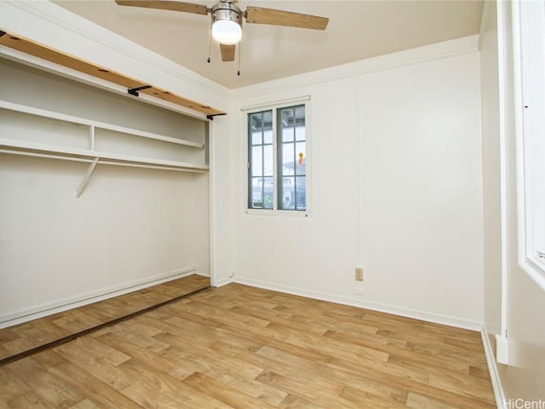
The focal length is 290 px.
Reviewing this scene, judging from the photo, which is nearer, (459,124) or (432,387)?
(432,387)

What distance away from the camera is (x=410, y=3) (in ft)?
6.92

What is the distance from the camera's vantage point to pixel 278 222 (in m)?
3.52

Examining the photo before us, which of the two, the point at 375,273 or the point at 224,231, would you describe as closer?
the point at 375,273

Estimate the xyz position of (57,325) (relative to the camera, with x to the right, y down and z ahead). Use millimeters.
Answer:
(-1881, 1059, 2527)

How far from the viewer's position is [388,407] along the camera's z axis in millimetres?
1547

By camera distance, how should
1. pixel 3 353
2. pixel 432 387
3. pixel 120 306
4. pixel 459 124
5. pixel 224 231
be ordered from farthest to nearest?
1. pixel 224 231
2. pixel 120 306
3. pixel 459 124
4. pixel 3 353
5. pixel 432 387

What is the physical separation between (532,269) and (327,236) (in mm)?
2107

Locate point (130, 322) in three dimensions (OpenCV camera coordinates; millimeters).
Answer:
(-1293, 1076, 2623)

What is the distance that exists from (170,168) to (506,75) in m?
3.13

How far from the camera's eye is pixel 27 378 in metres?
1.79

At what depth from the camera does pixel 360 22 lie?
7.67ft

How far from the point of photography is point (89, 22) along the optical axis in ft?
7.71

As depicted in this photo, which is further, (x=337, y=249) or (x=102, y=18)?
(x=337, y=249)

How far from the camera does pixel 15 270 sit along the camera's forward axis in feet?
8.29

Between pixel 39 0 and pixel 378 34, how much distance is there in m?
2.65

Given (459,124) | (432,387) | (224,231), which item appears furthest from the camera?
(224,231)

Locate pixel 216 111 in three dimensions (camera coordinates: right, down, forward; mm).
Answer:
(-631, -1058, 3262)

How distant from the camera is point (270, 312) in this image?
2.85m

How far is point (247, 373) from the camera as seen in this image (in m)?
1.87

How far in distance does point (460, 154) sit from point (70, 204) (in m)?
3.74

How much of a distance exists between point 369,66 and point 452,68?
0.75 meters

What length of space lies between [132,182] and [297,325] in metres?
2.50
